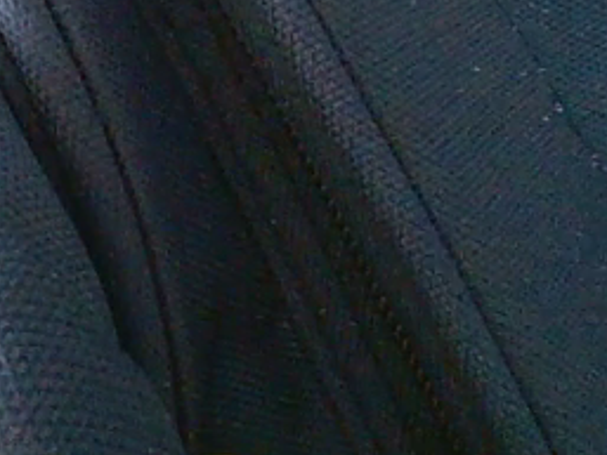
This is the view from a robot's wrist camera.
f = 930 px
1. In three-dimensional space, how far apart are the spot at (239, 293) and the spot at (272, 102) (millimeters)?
Close to 19 millimeters.
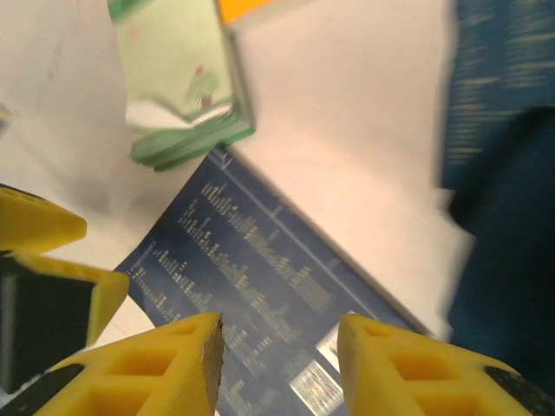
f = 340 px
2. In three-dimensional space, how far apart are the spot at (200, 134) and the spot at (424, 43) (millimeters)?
Close to 149 millimeters.
